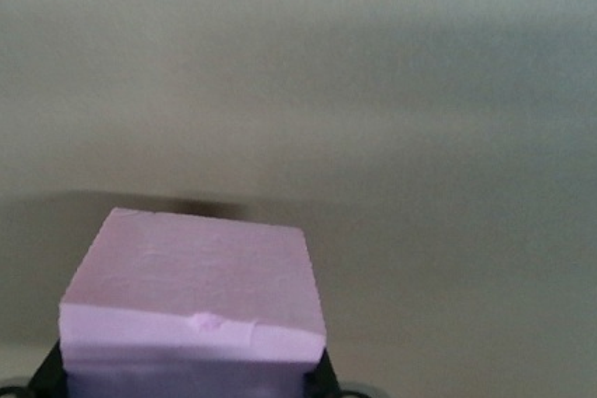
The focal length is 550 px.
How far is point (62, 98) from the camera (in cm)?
19.4
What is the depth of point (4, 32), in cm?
18.5
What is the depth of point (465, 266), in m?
0.227
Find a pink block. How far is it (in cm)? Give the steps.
Position in the image: (192, 331)
Edges: (62, 351), (321, 351)
Size in the image = 321 - 62 = 259 px
True size: about 6.2 cm
Depth = focal length * true size / size in the image = 550 * 6.2 / 259 = 13.2 cm
